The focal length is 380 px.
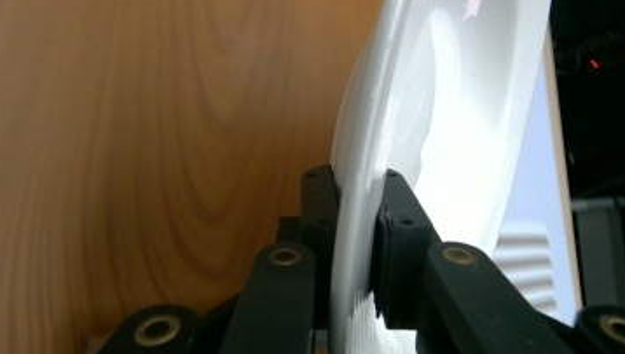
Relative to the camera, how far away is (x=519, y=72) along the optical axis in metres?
0.173

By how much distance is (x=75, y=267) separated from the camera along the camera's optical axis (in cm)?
15.4

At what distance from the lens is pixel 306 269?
0.069 meters

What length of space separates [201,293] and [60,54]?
0.123 meters

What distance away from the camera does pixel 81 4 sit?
0.168 meters

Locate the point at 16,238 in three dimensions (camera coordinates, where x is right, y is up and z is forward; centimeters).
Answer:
(-11.2, -2.3, 14.4)

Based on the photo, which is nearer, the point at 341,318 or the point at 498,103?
the point at 341,318

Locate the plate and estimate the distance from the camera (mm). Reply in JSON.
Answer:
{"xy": [447, 103], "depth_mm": 171}

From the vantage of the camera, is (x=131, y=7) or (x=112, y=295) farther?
(x=131, y=7)

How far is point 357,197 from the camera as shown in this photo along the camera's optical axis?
0.075 m

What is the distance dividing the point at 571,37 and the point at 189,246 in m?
2.055

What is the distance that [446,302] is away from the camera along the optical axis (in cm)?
6.2

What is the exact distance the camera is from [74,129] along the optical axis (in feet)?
0.525

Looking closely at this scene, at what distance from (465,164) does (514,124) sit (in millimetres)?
32

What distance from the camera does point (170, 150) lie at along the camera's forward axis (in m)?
0.183

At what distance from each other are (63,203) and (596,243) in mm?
1827

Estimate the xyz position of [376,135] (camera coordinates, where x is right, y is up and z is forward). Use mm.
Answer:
(12, 8, 73)

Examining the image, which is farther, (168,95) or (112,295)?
(168,95)
